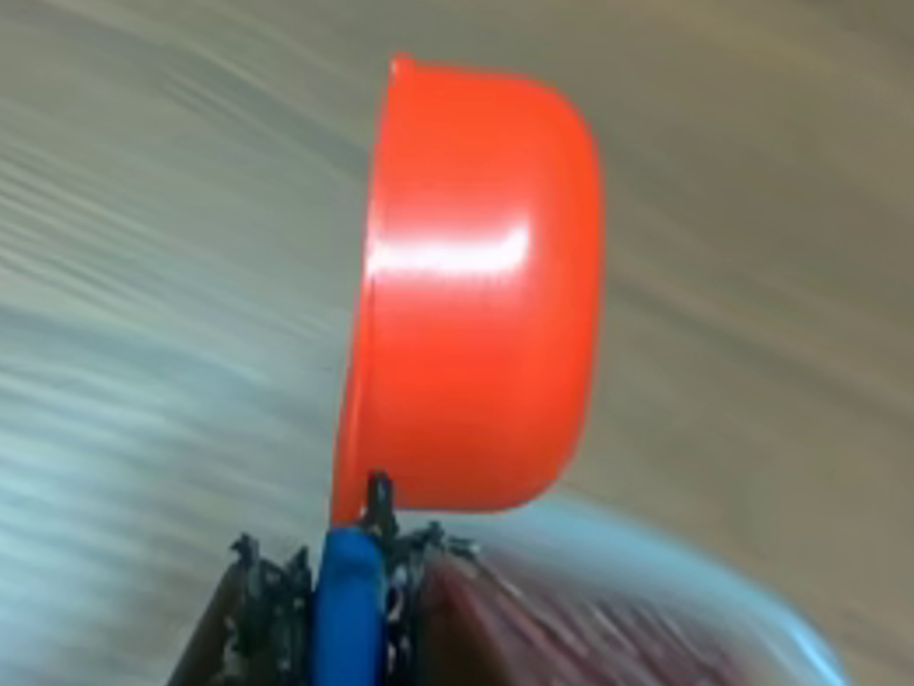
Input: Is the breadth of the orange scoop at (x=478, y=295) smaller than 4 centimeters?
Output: Yes
